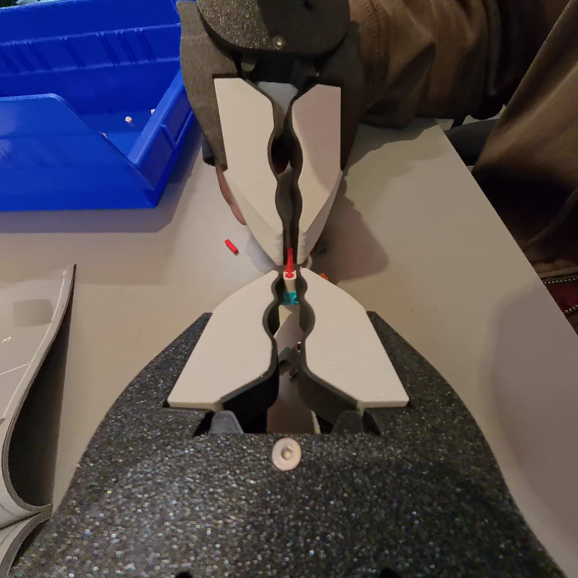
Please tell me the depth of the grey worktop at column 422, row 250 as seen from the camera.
around 191 mm
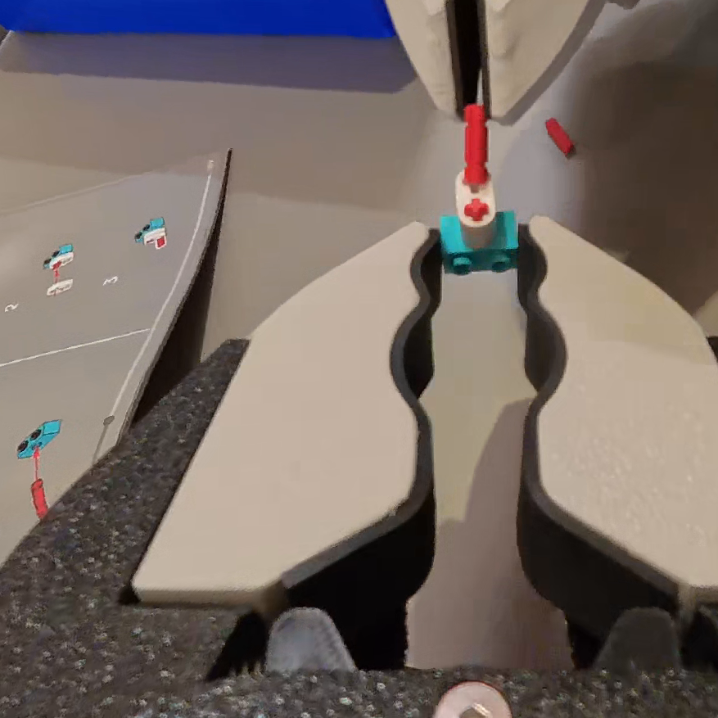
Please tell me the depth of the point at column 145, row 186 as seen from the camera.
around 300 mm
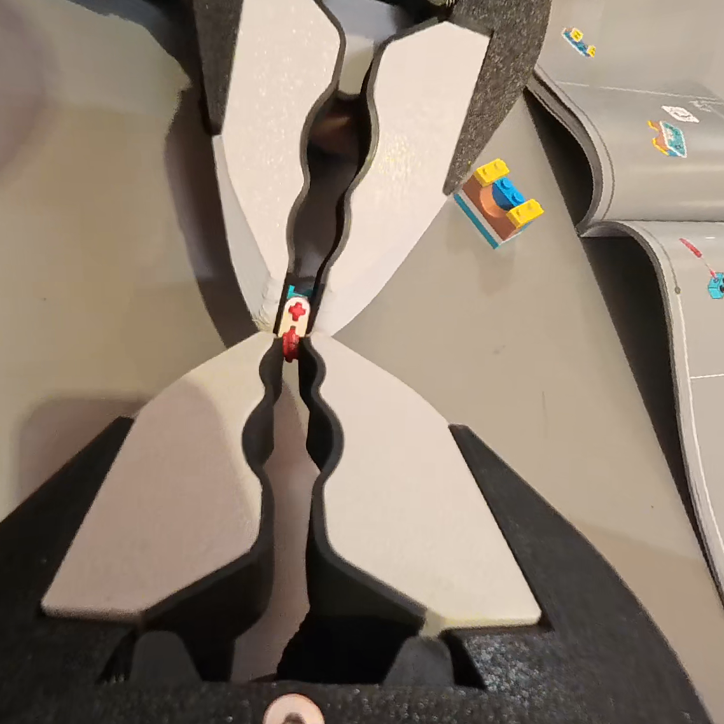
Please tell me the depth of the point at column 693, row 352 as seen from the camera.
around 238 mm
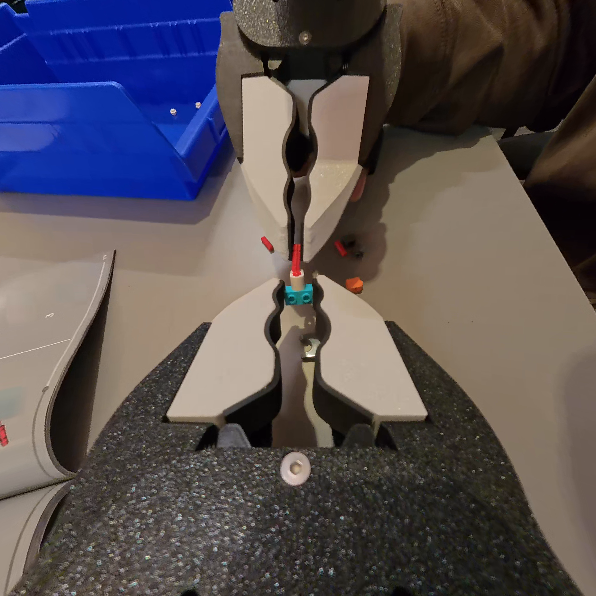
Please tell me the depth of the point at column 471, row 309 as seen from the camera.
around 172 mm
